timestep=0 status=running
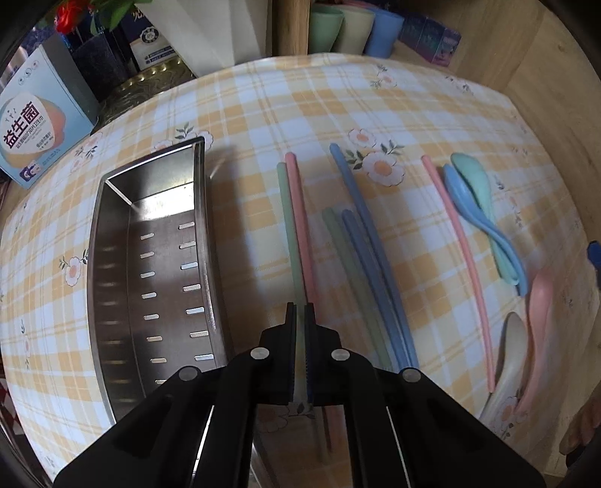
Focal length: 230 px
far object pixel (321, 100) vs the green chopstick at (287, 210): Pixel (321, 100).
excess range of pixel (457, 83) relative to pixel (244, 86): 5.5 centimetres.
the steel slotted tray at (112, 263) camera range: 12.8 centimetres.
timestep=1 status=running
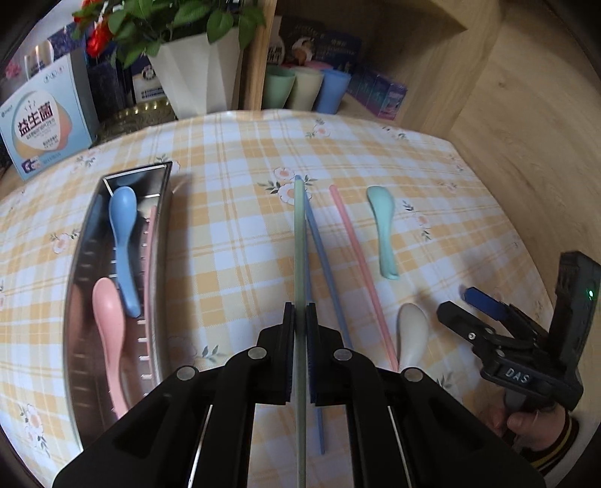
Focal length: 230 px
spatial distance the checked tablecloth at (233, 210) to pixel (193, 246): 5.9 centimetres.
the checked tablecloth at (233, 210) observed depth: 23.6 centimetres.
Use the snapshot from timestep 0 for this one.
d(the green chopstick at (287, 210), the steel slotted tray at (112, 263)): 13.7 centimetres.
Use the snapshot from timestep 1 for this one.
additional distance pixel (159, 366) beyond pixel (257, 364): 3.9 centimetres.
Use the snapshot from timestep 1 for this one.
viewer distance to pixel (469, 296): 20.3 centimetres.
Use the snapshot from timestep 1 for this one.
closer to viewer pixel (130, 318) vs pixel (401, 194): Pixel (130, 318).
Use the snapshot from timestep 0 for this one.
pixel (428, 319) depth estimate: 13.9 centimetres.
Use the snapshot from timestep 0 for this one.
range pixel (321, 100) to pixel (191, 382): 25.7 centimetres.
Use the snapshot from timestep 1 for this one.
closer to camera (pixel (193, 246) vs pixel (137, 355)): Pixel (137, 355).
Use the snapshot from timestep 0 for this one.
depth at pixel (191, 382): 6.1 centimetres.
